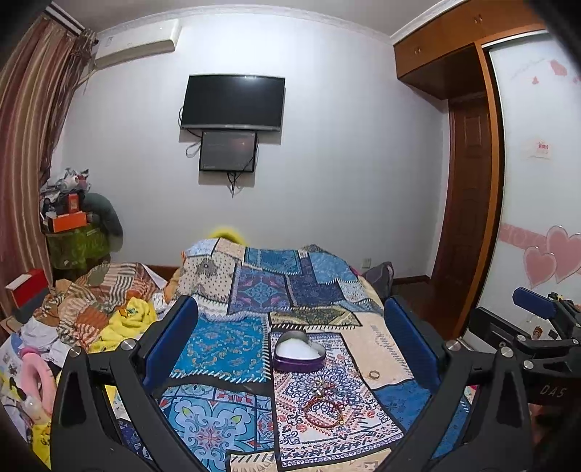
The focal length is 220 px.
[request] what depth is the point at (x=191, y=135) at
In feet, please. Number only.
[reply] 4.6
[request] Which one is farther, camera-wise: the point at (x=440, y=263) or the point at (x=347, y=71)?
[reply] point at (x=440, y=263)
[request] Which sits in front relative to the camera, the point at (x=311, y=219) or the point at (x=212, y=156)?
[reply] point at (x=212, y=156)
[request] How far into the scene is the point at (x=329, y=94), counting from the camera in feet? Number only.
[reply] 5.0
